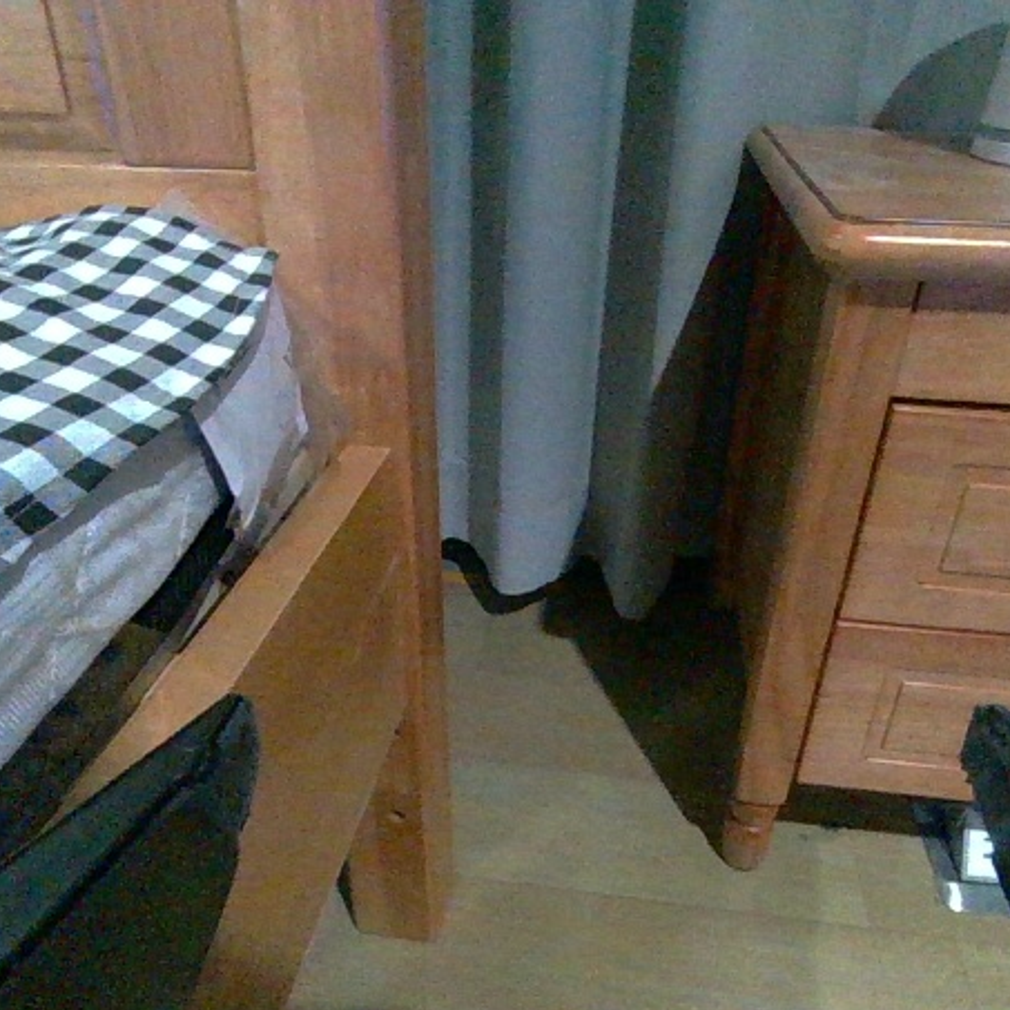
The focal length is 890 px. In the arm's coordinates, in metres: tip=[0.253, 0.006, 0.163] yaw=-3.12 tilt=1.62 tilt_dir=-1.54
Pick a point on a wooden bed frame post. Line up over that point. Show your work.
Wooden bed frame post: at (340, 335)
Going straight down, the gripper lands: below the image
Offset right in the image ≈ -0.091 m
Offset up in the image ≈ 0.307 m
Image right, in the arm's axes = (cos(yaw), sin(yaw)) = (cos(-3.12), sin(-3.12)) = (-1.000, -0.022)
Image up, in the arm's axes = (-sin(yaw), cos(yaw)) = (0.022, -1.000)
Move = offset right * image right + offset up * image up = -0.091 * (-1.000, -0.022) + 0.307 * (0.022, -1.000) = (0.098, -0.305) m
Goal = tip + move = (0.253, 0.006) + (0.098, -0.305) = (0.351, -0.299) m
Length of the move = sqrt(0.098^2 + (-0.305)^2) = 0.320 m
Lined up before the move (within 0.02 m)? 0.320 >= 0.02, so no
